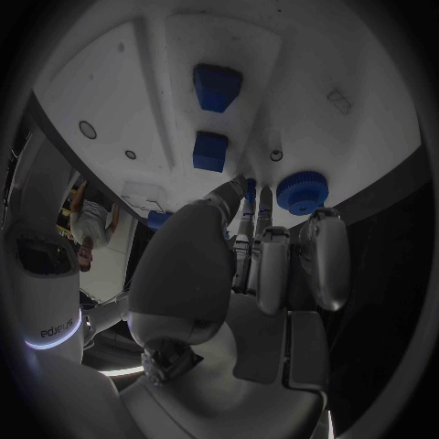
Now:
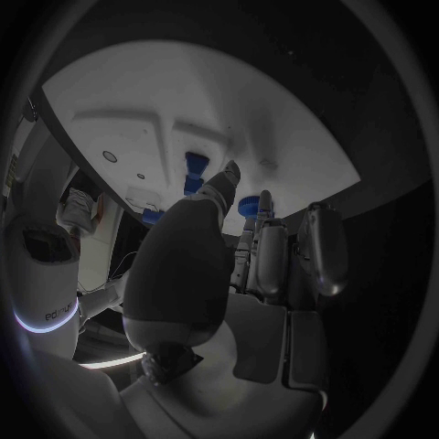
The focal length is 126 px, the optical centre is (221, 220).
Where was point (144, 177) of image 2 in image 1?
[135, 157]
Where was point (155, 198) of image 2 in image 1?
[159, 192]
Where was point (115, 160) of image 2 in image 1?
[95, 135]
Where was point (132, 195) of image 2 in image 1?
[129, 191]
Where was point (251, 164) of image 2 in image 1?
[312, 101]
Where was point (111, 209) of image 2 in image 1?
[126, 220]
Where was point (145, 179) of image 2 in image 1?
[138, 160]
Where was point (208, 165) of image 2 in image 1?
[240, 96]
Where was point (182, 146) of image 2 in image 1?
[187, 55]
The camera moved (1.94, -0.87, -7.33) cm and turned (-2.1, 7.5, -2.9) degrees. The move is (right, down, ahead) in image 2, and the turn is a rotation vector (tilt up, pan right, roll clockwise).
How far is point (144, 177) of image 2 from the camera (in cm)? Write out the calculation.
Same point in image 1: (135, 157)
Lens distortion: too large to triangulate
Depth by eye ~ 16.2 cm
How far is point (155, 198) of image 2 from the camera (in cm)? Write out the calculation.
Same point in image 1: (159, 192)
Lens distortion: too large to triangulate
Depth by eye ~ 22.7 cm
